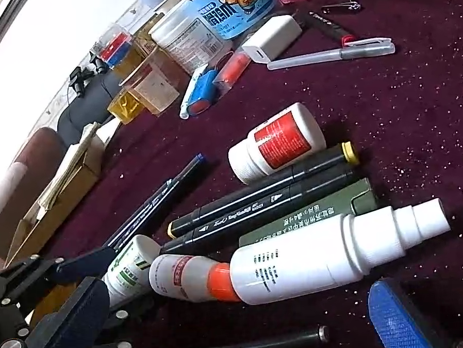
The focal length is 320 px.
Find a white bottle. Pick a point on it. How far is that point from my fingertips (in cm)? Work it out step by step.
Where the fingertips would meet: pixel (238, 279), depth: about 12.9 cm
White bottle: pixel (283, 139), depth: about 18.0 cm
Ahead = object depth - fingertip depth = 18.0 - 12.9 = 5.1 cm
Right of the fingertips: about 2.7 cm
Down from the fingertips: about -6.6 cm
Distance = sqrt(ahead^2 + right^2 + down^2) = sqrt(5.1^2 + 2.7^2 + (-6.6)^2) = 8.8 cm
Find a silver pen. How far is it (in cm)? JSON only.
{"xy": [369, 46], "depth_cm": 21.0}
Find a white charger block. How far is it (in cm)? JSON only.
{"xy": [280, 30], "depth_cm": 30.8}
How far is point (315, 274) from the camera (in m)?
0.12
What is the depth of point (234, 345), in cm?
14.7
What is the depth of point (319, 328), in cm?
12.3
